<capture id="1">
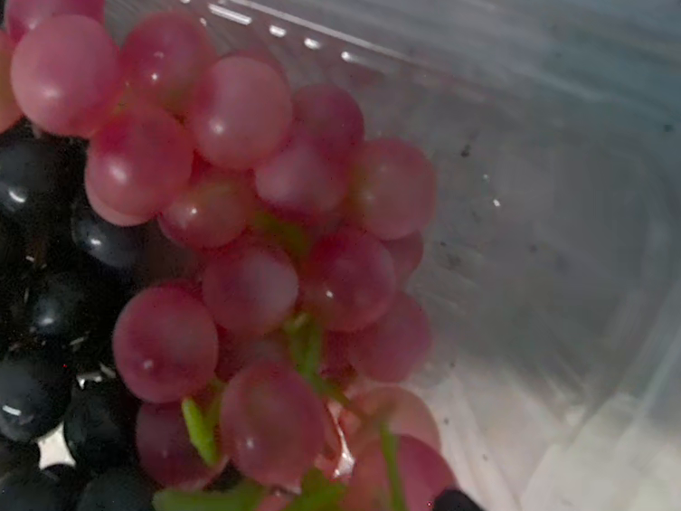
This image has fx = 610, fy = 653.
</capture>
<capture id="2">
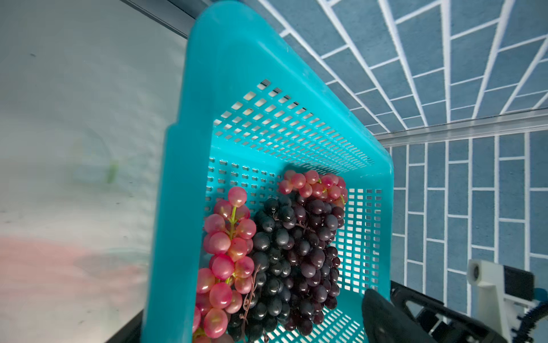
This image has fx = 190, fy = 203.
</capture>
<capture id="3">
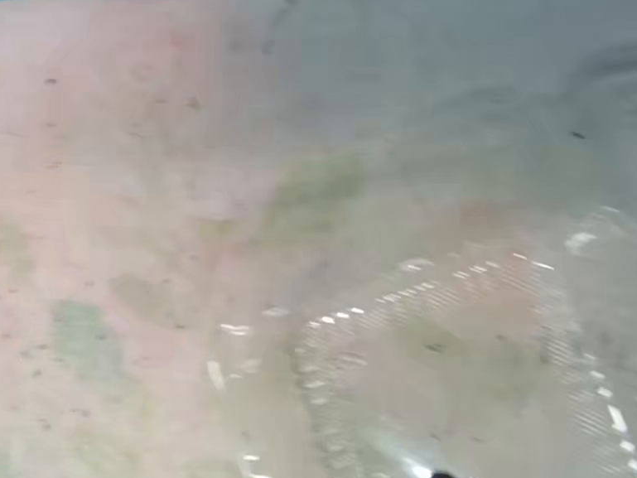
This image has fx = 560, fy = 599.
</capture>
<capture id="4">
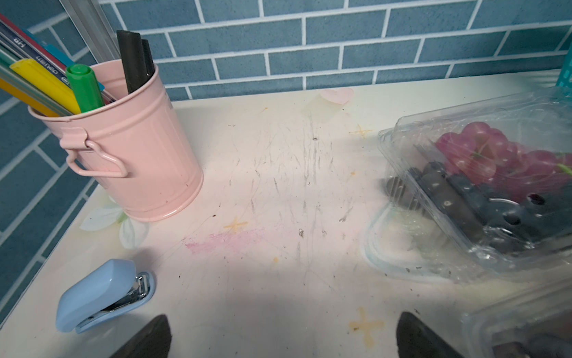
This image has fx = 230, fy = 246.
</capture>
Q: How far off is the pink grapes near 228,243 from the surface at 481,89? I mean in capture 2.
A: Estimated: 45.8 cm.
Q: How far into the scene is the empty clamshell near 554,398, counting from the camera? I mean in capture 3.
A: 23.7 cm or so.
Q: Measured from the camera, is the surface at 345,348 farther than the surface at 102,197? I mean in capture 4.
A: No
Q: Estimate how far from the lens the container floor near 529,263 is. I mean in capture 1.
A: It's about 15.2 cm away.
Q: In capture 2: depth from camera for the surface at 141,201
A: It's 15.1 cm away.
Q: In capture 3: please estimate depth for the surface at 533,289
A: About 23.7 cm.
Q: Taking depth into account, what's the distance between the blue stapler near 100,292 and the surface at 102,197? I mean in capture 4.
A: It's about 15.0 cm.
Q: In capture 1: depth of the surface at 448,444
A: 16.1 cm from the camera.
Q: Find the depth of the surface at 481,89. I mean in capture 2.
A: The camera is 31.6 cm from the surface at 481,89.
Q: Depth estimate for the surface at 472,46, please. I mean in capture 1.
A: Roughly 14.4 cm from the viewpoint.
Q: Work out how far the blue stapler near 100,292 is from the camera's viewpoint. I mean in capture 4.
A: About 15.5 cm from the camera.
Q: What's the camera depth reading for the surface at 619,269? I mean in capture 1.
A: That's 15.2 cm.
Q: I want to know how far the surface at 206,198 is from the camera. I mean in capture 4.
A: Close to 24.8 cm.
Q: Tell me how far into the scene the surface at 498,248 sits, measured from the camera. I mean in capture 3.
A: That's 23.8 cm.
